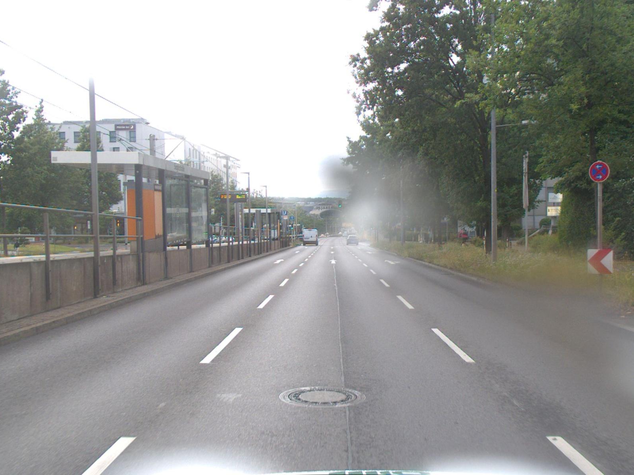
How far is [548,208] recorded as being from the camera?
217ft

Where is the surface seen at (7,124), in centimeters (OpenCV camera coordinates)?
(-2403, -834, 5084)

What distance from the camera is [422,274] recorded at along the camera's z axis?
25010 mm

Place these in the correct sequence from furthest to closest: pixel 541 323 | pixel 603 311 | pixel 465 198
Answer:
pixel 465 198 > pixel 603 311 > pixel 541 323

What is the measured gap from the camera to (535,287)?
16335mm

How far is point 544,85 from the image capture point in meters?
16.1

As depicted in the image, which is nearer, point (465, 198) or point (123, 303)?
point (123, 303)

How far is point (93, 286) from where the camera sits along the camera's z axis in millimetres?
14075

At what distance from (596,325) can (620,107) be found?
276 inches

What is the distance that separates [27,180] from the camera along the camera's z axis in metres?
51.6

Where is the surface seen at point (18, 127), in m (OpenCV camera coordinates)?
(-24.68, -8.72, 54.07)

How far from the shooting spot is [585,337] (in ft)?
31.8

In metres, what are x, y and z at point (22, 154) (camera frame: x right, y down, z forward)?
(-22.97, -6.20, 51.13)

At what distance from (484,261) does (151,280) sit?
12.5 metres

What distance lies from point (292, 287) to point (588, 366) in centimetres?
1235

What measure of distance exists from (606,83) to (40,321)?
12.1 m

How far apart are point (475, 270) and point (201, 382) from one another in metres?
18.1

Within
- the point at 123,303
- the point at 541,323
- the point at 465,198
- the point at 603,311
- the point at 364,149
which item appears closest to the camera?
the point at 541,323

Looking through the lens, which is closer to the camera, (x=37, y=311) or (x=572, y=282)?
(x=37, y=311)

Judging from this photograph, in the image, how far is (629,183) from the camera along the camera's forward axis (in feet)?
85.7

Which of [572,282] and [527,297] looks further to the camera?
[527,297]

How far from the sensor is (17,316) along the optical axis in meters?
10.7

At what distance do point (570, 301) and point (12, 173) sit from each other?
4866cm
